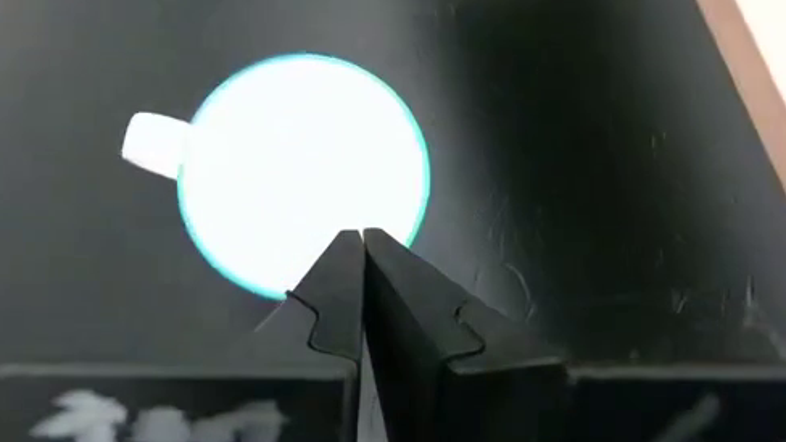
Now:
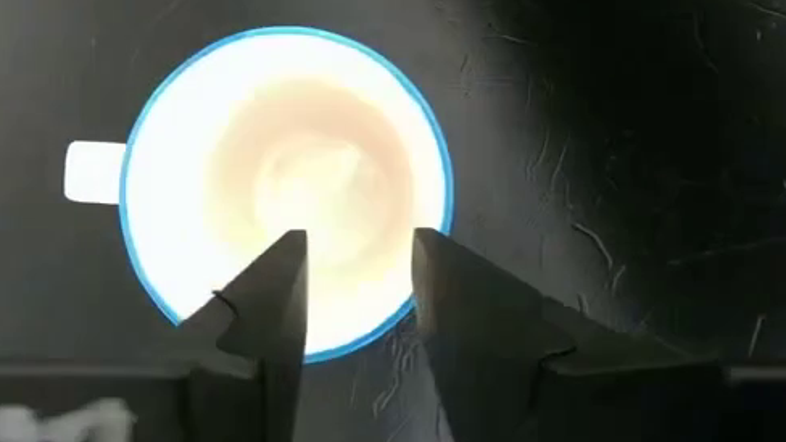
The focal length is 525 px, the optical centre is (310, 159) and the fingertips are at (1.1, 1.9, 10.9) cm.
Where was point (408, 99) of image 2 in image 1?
[412, 132]
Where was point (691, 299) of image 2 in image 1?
[586, 334]
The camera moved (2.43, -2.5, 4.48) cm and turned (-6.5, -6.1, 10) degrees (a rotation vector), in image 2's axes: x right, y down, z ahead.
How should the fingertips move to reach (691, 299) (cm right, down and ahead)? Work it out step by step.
Same point in image 1: (586, 334)
Lens distortion: small
Without the rotation = (586, 334) rotated by (6.5, 6.1, -10) degrees = (676, 223)
Parallax in y = 223 - 299 = -76 px
Pixels from centre = 223 - 159 = 64 px
Depth = (focal length · move down - pixels from centre · move ahead) / parallax = (525 · (-2.5) - 64 · 4.48) / (-76) = (-1312.5 - 286.72) / (-76) = -1599.22 / (-76) = 21.0 cm
Right of the camera ≈ 15.4 cm
Down from the camera ≈ 5.7 cm
Offset = (right, down, depth) - fingertips = (15.4, 5.7, 21.0) - (1.1, 1.9, 10.9) = (14.3, 3.8, 10.1) cm
Between the fingers? no
